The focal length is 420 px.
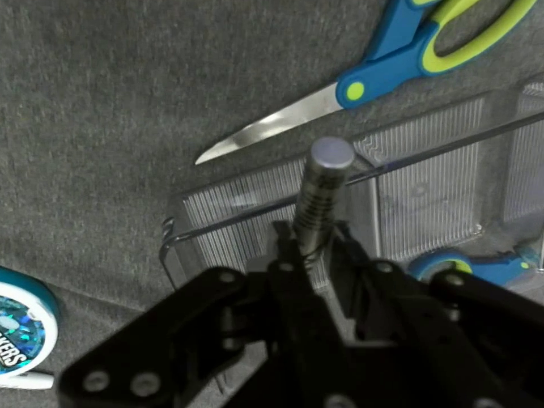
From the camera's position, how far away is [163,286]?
0.27 metres

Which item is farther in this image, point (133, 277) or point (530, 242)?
point (530, 242)

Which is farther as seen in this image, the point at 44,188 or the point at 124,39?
the point at 44,188

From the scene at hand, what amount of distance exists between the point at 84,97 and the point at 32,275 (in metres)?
0.11

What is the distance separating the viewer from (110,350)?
88 mm

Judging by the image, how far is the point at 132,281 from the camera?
0.26 m

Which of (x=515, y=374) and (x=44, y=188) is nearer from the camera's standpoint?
(x=515, y=374)

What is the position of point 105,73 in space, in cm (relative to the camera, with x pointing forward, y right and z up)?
(19.4, -8.0, 6.2)

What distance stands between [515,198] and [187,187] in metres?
0.23

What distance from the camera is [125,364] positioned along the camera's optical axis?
0.278ft

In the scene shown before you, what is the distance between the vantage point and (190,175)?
0.23m

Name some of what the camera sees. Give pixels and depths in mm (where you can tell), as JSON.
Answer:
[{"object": "clear container", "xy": [431, 199]}, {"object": "marker", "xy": [321, 195], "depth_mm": 152}]

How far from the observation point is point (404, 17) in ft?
0.70

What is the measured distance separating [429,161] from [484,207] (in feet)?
0.22

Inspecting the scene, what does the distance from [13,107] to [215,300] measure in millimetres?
153

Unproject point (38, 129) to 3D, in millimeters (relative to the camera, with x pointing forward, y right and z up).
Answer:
(197, -115, 37)

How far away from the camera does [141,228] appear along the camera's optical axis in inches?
9.52

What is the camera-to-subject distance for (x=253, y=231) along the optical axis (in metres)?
0.26
